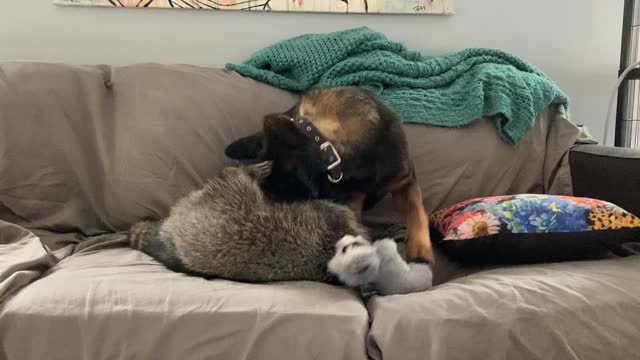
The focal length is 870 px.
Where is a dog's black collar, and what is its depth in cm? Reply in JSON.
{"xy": [324, 148], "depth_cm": 179.0}
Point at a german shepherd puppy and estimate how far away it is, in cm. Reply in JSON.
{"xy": [341, 157], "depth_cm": 185.0}
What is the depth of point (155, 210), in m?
2.053
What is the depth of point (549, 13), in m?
2.485
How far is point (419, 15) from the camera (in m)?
2.428
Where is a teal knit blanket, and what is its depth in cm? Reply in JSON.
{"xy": [413, 78], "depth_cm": 222.7}
